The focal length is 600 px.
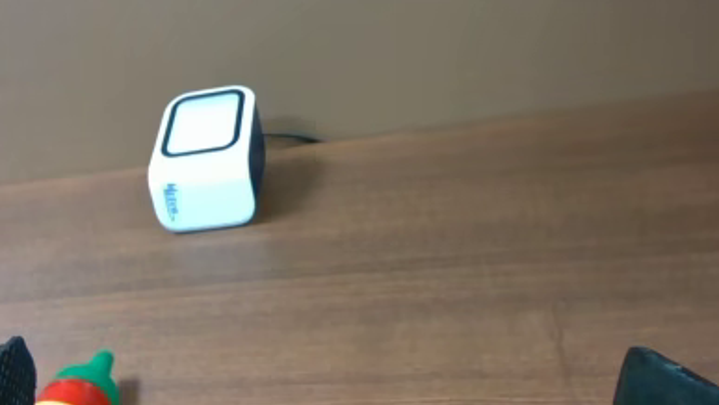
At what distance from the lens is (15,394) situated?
0.089 metres

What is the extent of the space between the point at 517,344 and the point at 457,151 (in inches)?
10.09

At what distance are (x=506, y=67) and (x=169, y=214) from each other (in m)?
0.351

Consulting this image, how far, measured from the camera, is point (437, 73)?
60.3 cm

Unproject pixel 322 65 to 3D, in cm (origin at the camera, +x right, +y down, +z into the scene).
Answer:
(-3.8, -13.9, 60.3)

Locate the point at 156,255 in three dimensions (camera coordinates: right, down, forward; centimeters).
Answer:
(-16.9, 4.4, 49.8)

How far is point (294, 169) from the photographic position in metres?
0.597

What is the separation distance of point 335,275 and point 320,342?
0.219 feet

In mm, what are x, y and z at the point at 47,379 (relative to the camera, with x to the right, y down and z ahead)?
(-202, 115, 387)

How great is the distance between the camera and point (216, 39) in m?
0.593

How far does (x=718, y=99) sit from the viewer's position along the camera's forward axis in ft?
1.913

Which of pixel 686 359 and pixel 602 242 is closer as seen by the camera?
pixel 686 359

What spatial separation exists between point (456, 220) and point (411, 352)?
0.470 feet

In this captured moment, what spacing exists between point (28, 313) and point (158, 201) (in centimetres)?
13.0

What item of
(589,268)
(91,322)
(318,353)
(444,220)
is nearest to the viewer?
(318,353)

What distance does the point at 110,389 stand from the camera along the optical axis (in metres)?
0.340

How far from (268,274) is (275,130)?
0.761ft

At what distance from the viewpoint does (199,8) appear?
576 mm

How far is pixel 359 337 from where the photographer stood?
0.379 metres

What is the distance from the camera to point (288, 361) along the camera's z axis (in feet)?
1.213

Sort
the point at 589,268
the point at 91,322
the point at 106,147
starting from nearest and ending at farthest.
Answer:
the point at 589,268 < the point at 91,322 < the point at 106,147

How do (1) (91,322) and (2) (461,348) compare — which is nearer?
(2) (461,348)

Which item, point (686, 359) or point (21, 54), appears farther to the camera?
point (21, 54)
